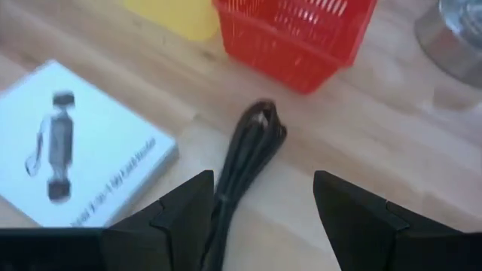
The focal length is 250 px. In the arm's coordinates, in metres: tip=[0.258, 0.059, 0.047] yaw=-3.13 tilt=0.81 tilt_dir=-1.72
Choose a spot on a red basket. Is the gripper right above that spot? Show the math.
Red basket: pixel (287, 38)
Going straight down, the gripper lands at: (243, 201)
Offset right in the image ~ 0.023 m
Offset up in the image ~ 0.105 m
Image right, in the arm's axes = (cos(yaw), sin(yaw)) = (cos(-3.13), sin(-3.13)) = (-1.000, -0.012)
Image up, in the arm's axes = (-sin(yaw), cos(yaw)) = (0.012, -1.000)
Move = offset right * image right + offset up * image up = 0.023 * (-1.000, -0.012) + 0.105 * (0.012, -1.000) = (-0.022, -0.105) m
Goal = tip + move = (0.258, 0.059) + (-0.022, -0.105) = (0.236, -0.046) m
Length of the move = sqrt((-0.022)**2 + (-0.105)**2) = 0.107 m
Lined up (within 0.02 m)? 0.107 >= 0.02, so no
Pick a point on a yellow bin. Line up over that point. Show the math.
Yellow bin: pixel (188, 16)
Going straight down, the gripper lands at: (243, 201)
Offset right in the image ~ -0.054 m
Offset up in the image ~ 0.188 m
Image right, in the arm's axes = (cos(yaw), sin(yaw)) = (cos(-3.13), sin(-3.13)) = (-1.000, -0.012)
Image up, in the arm's axes = (-sin(yaw), cos(yaw)) = (0.012, -1.000)
Move = offset right * image right + offset up * image up = -0.054 * (-1.000, -0.012) + 0.188 * (0.012, -1.000) = (0.056, -0.187) m
Goal = tip + move = (0.258, 0.059) + (0.056, -0.187) = (0.314, -0.128) m
Length of the move = sqrt(0.056**2 + (-0.187)**2) = 0.195 m
Already lined up (within 0.02 m)? 0.195 >= 0.02, so no
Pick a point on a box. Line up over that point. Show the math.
Box: pixel (86, 153)
Going straight down, the gripper lands at: (243, 201)
Offset right in the image ~ -0.102 m
Offset up in the image ~ 0.025 m
Image right, in the arm's axes = (cos(yaw), sin(yaw)) = (cos(-3.13), sin(-3.13)) = (-1.000, -0.012)
Image up, in the arm's axes = (-sin(yaw), cos(yaw)) = (0.012, -1.000)
Move = offset right * image right + offset up * image up = -0.102 * (-1.000, -0.012) + 0.025 * (0.012, -1.000) = (0.102, -0.024) m
Goal = tip + move = (0.258, 0.059) + (0.102, -0.024) = (0.360, 0.035) m
Length of the move = sqrt(0.102**2 + (-0.024)**2) = 0.105 m
Already lined up (within 0.02 m)? 0.105 >= 0.02, so no
